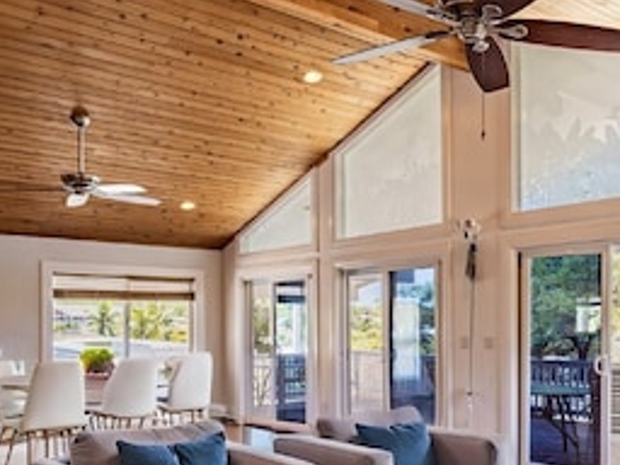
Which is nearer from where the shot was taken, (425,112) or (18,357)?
(425,112)

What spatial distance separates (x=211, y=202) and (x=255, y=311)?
170 centimetres

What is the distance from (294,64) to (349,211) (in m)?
1.97

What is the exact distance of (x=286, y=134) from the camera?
785 cm

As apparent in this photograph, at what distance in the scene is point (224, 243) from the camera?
402 inches

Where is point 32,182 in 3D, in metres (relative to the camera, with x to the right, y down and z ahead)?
(-2.56, -0.42, 7.88)

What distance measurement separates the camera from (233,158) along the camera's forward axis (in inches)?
319

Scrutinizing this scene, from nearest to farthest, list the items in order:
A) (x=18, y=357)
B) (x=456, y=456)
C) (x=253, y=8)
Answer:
(x=456, y=456) < (x=253, y=8) < (x=18, y=357)

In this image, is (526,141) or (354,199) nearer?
(526,141)

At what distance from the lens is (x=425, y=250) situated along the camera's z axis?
275 inches

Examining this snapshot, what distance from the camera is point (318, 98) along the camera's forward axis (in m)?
7.27

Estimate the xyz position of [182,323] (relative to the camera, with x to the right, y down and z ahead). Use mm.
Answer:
(-1615, 1252, 10277)

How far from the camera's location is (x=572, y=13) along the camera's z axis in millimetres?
4873

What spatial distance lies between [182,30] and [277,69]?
0.94 m

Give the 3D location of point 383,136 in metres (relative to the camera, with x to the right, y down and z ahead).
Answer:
(0.80, -0.97, 7.77)

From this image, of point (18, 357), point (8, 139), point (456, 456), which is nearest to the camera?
point (456, 456)

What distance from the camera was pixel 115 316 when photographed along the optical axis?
33.1 feet

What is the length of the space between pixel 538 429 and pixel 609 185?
212 centimetres

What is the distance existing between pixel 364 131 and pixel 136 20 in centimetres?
280

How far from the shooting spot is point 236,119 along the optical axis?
7374 millimetres

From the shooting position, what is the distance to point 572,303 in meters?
5.65

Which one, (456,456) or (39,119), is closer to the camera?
(456,456)

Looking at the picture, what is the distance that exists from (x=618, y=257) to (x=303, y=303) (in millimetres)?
4314
